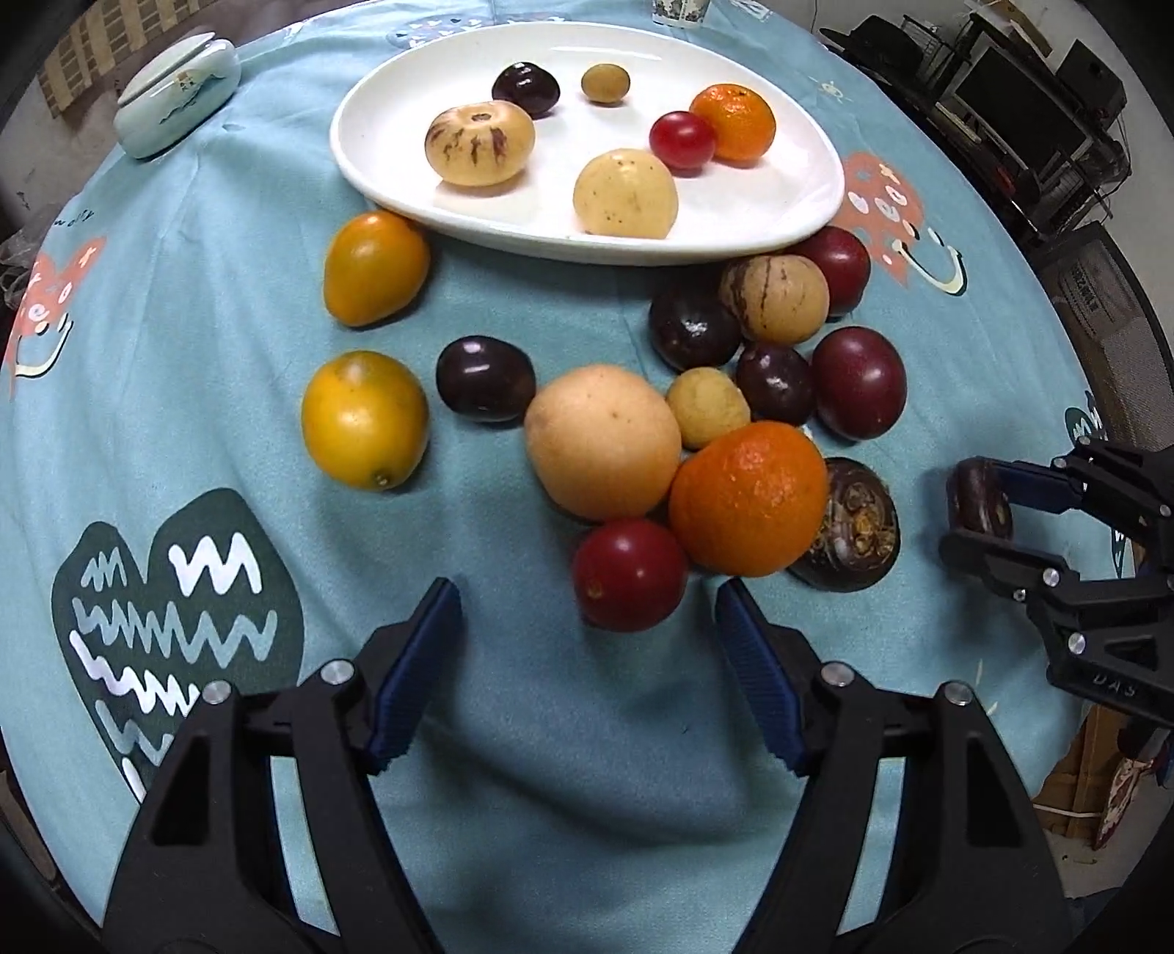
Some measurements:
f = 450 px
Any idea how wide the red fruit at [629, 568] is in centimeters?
2.9 cm
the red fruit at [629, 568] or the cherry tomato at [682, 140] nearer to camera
the red fruit
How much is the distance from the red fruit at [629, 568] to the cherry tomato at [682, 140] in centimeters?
18.1 cm
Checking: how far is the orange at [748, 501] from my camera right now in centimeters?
10.0 cm
